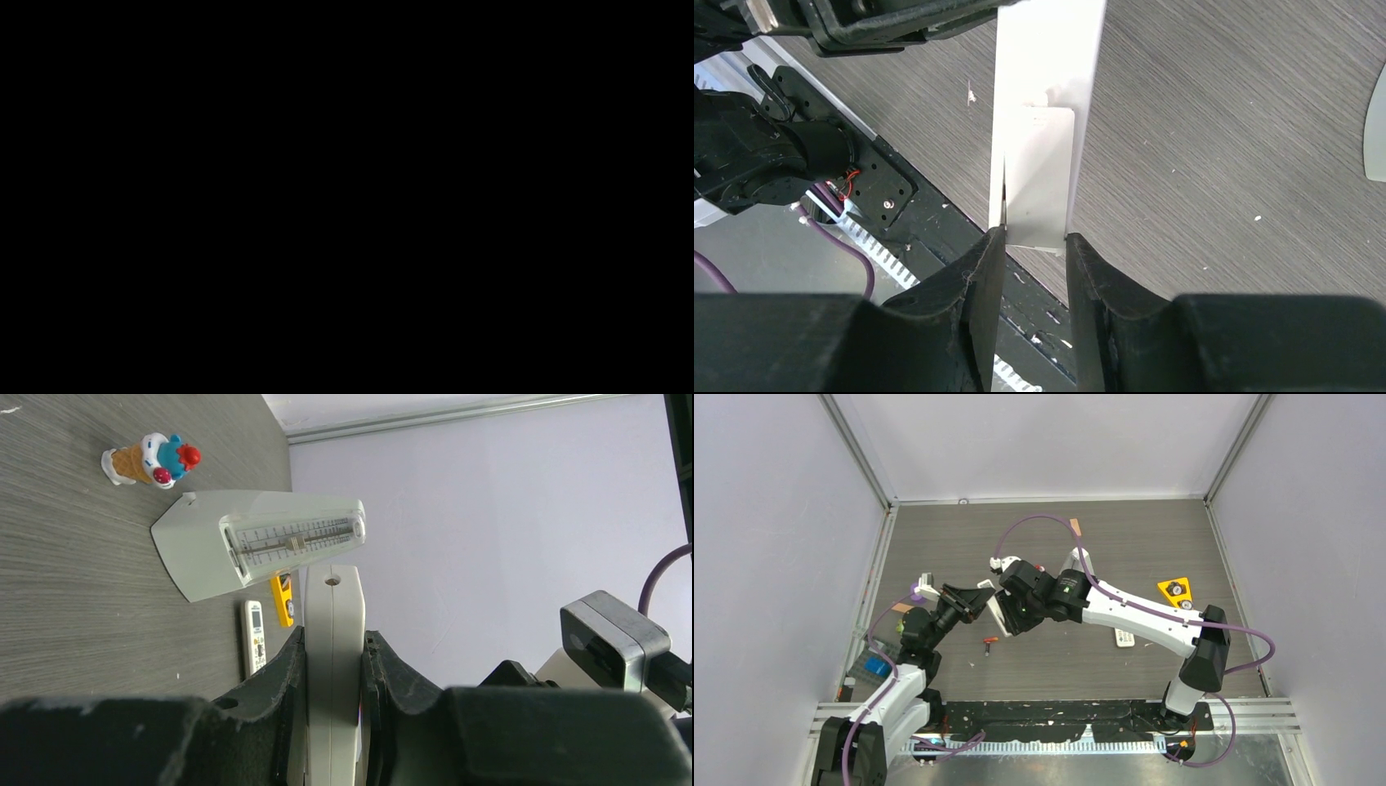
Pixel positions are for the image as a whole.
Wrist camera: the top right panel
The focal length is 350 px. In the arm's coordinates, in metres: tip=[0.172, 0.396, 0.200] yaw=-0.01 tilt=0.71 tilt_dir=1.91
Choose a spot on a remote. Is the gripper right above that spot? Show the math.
Remote: pixel (1040, 180)
Spot straight below the gripper: (1035, 237)
Error right in the image ~ 0.004 m
Error up in the image ~ 0.025 m
Image right, in the arm's axes = (cos(yaw), sin(yaw)) = (cos(-0.01), sin(-0.01)) = (1.000, -0.010)
Image up, in the arm's axes = (-sin(yaw), cos(yaw)) = (0.010, 1.000)
Move = error right * image right + error up * image up = 0.004 * (1.000, -0.010) + 0.025 * (0.010, 1.000) = (0.004, 0.025) m
New position = tip + move = (0.172, 0.396) + (0.004, 0.025) = (0.176, 0.421) m
Distance to move = sqrt(0.004**2 + 0.025**2) = 0.025 m
Lined up (within 0.02 m)? 0.025 >= 0.02, so no
